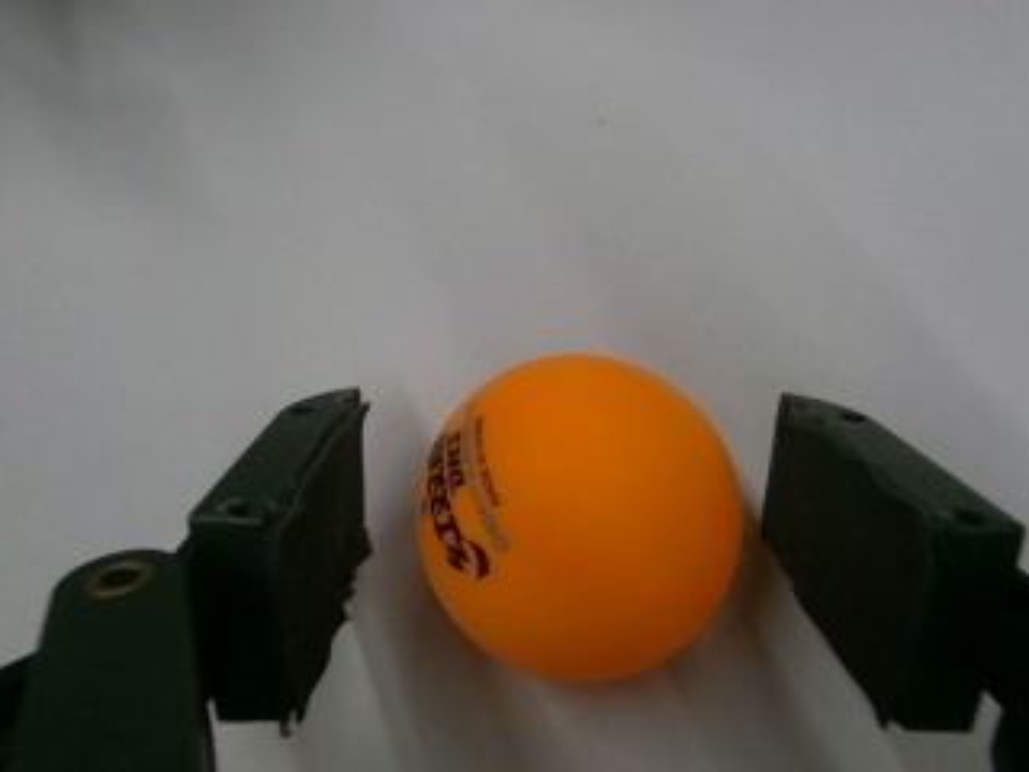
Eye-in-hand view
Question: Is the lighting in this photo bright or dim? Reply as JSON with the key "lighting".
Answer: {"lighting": "dim"}

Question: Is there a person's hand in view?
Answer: No, there isn't.

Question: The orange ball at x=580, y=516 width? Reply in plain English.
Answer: A gripper closing on the orange ball at x=580, y=516 needs an opening of about 1.5 inches.

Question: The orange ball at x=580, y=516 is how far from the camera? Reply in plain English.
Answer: Seen from the camera, the orange ball at x=580, y=516 lies at a depth of 2.8 inches.

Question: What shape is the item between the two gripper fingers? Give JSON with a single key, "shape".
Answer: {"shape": "sphere"}

